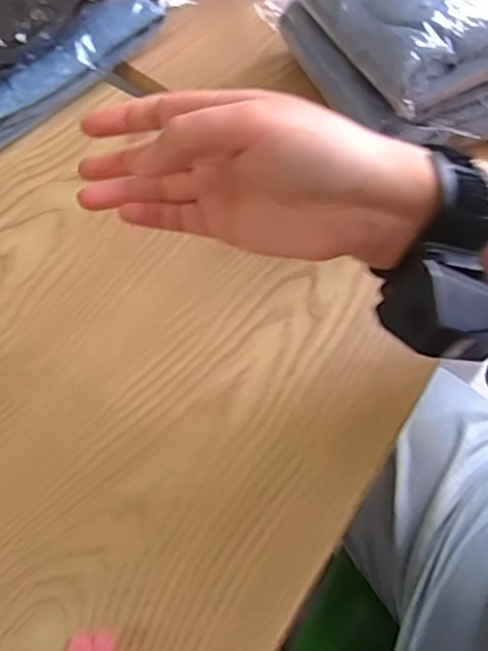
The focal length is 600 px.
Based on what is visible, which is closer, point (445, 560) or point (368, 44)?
point (368, 44)

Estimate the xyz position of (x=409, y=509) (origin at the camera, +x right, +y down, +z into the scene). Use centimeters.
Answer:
(14.1, 14.8, 54.3)

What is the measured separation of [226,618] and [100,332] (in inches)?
6.96

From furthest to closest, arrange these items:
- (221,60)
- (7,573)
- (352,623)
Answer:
(352,623) → (221,60) → (7,573)

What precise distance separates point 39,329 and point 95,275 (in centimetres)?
5.0

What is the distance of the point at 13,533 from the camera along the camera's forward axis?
36.0 cm

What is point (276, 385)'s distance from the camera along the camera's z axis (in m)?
0.387

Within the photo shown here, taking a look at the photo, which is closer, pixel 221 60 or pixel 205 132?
pixel 205 132

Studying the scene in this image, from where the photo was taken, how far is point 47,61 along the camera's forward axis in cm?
46.4

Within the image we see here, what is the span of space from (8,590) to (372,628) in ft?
1.438

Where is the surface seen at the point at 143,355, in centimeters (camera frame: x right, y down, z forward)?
(-6.3, 1.5, 39.9)

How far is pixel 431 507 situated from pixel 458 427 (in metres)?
0.071

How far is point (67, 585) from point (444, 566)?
289mm

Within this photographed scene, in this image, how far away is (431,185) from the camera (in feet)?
0.794

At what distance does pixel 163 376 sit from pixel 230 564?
0.110 metres

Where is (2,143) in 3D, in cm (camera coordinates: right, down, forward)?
(-19.3, -14.8, 47.5)

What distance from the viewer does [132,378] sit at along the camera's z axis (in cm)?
39.4

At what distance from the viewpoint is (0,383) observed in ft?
1.296

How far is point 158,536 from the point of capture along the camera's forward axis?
0.361 meters

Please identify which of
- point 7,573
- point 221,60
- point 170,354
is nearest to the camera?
point 7,573

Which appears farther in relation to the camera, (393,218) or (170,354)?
(170,354)

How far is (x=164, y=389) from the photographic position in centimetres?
39.0

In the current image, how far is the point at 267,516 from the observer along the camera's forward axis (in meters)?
0.361
